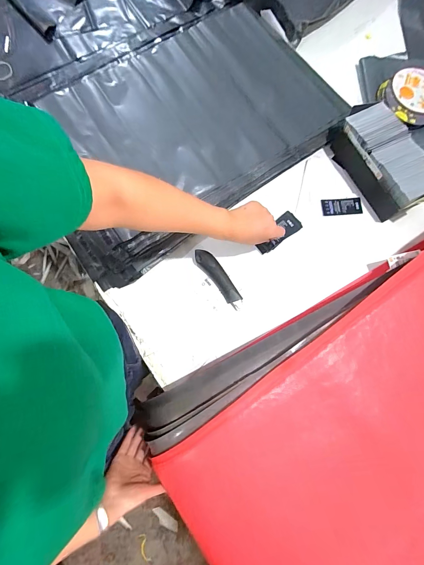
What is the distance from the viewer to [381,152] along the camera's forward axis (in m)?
0.564

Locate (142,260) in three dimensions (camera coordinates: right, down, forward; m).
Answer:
(-0.139, -0.045, 0.566)

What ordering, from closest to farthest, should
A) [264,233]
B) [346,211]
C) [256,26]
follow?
[264,233], [346,211], [256,26]

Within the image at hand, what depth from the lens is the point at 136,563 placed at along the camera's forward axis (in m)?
1.094

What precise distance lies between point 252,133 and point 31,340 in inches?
23.56

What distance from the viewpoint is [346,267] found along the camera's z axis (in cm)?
60.0

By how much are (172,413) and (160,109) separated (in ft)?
2.138

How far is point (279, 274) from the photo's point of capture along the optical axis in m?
0.595

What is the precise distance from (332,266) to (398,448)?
33.6 centimetres

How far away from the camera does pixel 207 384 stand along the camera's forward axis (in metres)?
0.475

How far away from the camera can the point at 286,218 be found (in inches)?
23.17

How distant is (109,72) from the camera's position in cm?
65.4

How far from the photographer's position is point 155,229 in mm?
406

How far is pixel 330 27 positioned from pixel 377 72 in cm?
18.2

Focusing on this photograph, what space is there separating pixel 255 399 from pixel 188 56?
2.592ft

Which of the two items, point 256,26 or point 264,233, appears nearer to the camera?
point 264,233

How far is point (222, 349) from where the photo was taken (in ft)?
1.803

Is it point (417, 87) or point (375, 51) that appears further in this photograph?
point (375, 51)

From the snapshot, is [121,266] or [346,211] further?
[346,211]

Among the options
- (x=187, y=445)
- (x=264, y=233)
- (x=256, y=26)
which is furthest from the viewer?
(x=256, y=26)

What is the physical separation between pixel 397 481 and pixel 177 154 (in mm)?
715

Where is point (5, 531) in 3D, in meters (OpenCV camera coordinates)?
(-0.128, 0.155, 0.176)

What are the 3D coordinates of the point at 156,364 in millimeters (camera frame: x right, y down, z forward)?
(-107, 157, 542)
